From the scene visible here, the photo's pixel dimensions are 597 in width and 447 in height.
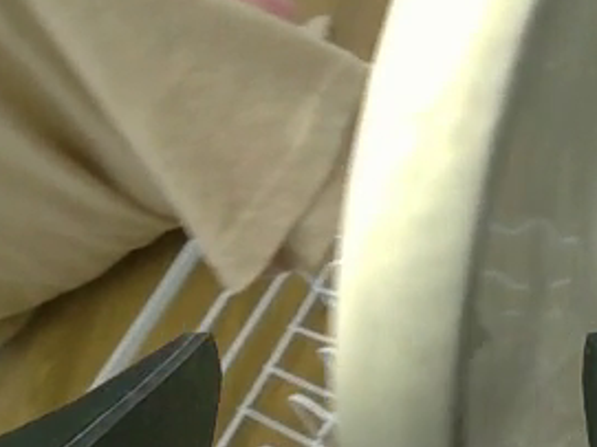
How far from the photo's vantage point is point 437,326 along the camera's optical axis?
0.372 ft

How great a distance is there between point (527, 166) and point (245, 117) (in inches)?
10.09

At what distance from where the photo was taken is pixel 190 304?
0.64 metres

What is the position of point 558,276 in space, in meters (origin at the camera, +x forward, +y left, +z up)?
(0.143, -0.044, -0.009)

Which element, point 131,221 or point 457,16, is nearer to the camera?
point 457,16

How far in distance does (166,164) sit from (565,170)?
0.26 metres

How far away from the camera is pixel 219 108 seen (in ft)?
1.20

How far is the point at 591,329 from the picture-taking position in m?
0.16

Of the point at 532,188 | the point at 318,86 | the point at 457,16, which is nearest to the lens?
the point at 457,16

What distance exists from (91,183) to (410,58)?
0.40 m

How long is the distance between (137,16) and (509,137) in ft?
0.83

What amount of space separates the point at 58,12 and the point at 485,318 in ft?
0.83

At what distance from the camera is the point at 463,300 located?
11.3 centimetres

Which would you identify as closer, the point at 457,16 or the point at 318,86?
the point at 457,16

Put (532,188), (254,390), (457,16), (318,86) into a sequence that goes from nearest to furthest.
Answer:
1. (457,16)
2. (532,188)
3. (318,86)
4. (254,390)

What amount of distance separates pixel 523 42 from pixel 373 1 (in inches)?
25.89

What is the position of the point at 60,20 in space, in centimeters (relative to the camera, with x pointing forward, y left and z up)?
(33.5, 8.6, 7.4)

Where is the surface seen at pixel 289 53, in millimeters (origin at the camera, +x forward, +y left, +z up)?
(372, 3, 72)

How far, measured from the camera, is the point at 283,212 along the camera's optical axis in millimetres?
395

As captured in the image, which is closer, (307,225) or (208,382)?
(208,382)

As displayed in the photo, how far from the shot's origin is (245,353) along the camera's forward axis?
59.1cm

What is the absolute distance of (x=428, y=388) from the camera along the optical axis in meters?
0.12

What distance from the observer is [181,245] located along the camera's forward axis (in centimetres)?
68.5
